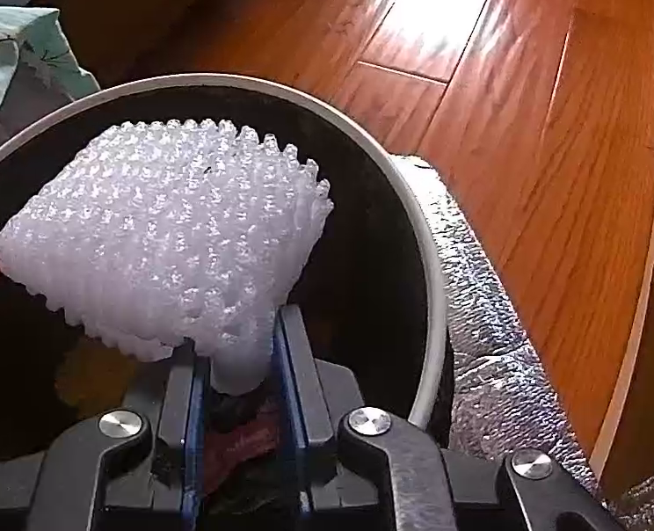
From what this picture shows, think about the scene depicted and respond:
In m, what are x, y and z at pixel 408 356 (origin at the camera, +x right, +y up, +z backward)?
(0.025, -0.028, -0.162)

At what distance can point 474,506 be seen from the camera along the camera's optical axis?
0.072m

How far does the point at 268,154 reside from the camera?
12.2cm

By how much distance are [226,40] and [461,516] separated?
988 millimetres

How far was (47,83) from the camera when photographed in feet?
1.245

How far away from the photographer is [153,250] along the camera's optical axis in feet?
0.327

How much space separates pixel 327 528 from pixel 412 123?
2.486ft

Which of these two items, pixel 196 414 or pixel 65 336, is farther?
pixel 65 336

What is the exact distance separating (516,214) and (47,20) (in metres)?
0.585

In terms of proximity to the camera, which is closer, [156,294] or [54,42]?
[156,294]

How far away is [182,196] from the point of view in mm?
108

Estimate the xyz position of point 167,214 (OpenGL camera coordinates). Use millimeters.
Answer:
(-32, 10, -105)

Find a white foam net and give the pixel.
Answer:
[175,236]

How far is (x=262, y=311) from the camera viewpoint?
104mm

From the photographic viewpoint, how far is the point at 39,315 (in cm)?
23.4

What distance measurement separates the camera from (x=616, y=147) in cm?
70.6

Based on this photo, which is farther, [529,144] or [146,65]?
[146,65]

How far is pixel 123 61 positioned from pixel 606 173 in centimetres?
78.4
